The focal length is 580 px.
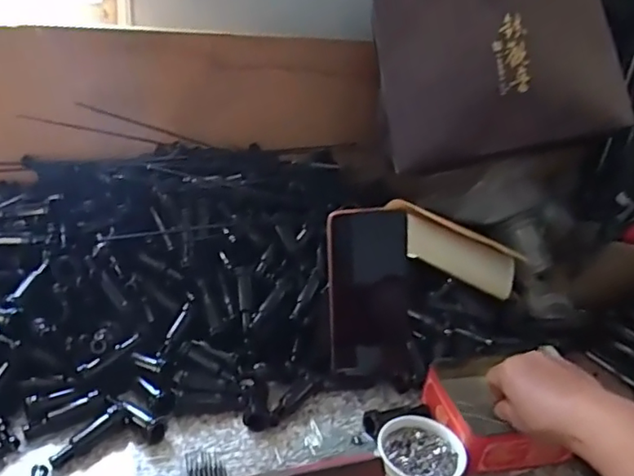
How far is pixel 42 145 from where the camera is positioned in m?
0.67

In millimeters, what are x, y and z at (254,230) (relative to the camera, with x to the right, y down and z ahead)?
(-68, -7, 633)

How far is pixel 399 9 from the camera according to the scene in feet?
2.07

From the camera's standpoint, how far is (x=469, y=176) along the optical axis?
30.44 inches

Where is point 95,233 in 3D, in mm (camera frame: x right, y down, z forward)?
(-236, -4, 607)

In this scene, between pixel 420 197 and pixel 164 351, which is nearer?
pixel 164 351

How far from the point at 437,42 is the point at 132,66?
338mm

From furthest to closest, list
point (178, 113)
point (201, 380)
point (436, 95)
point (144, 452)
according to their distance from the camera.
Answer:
point (178, 113), point (436, 95), point (201, 380), point (144, 452)

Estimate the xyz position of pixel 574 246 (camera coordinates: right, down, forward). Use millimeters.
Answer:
(329, 14, 765)

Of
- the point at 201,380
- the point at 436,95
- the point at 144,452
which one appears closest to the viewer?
the point at 144,452

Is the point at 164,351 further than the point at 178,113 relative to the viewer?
No

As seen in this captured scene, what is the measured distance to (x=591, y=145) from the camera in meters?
0.78

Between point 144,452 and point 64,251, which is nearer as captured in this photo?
point 144,452

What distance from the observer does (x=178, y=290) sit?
622 millimetres

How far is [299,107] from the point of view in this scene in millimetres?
746

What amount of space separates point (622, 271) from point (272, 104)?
1.591ft

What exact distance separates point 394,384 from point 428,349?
0.177 feet

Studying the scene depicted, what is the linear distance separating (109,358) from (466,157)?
0.45 meters

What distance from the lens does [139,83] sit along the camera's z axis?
0.68 metres

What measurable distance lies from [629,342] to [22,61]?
2.518ft

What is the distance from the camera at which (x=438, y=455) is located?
49.1 centimetres

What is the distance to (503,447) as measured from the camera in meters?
0.51

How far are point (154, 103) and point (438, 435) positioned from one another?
0.49 metres
